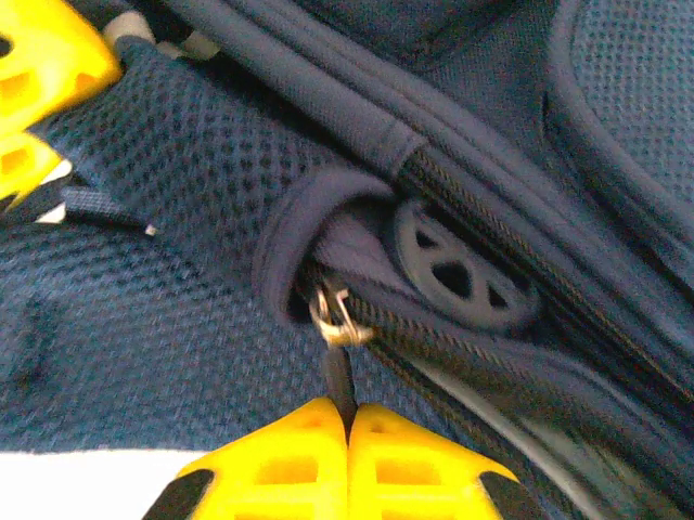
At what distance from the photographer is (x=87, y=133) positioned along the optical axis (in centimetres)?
9.2

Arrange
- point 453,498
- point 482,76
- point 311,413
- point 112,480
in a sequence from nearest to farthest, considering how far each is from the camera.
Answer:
1. point 453,498
2. point 311,413
3. point 482,76
4. point 112,480

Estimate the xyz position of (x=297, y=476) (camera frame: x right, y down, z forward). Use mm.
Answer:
(-8, 36, 73)

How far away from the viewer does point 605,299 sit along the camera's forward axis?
8.7cm

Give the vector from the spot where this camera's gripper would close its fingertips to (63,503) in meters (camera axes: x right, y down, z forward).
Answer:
(-0.105, 0.053, 0.063)

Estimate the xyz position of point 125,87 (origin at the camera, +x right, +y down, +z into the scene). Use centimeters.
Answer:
(-4.9, -3.9, 9.4)

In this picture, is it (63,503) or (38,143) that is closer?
(38,143)

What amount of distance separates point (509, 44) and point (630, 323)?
0.079 meters

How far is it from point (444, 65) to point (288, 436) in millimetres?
103

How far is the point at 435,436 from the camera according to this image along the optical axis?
75 mm

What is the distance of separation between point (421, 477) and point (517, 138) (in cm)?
8.1

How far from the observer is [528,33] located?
0.114 meters

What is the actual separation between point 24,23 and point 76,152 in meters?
0.025

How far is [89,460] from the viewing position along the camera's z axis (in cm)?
15.6

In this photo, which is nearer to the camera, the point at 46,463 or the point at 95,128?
the point at 95,128

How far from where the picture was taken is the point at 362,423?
81 mm

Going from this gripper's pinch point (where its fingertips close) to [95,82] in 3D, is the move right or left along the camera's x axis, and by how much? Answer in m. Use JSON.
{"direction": "left", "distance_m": 0.054}

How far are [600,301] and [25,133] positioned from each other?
0.407 feet

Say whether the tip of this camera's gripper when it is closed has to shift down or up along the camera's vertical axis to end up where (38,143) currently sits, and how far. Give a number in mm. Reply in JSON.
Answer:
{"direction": "up", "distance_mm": 62}

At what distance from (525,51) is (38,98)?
0.377 ft

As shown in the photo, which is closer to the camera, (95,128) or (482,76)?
(95,128)

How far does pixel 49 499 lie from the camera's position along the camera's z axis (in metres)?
0.158

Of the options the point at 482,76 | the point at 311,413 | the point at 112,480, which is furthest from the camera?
the point at 112,480

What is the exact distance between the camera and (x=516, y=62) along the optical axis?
113mm

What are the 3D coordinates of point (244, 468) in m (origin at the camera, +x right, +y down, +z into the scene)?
(-0.016, 0.032, 0.066)

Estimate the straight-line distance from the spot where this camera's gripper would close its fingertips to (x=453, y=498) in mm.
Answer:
38

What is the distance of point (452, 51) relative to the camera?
119 millimetres
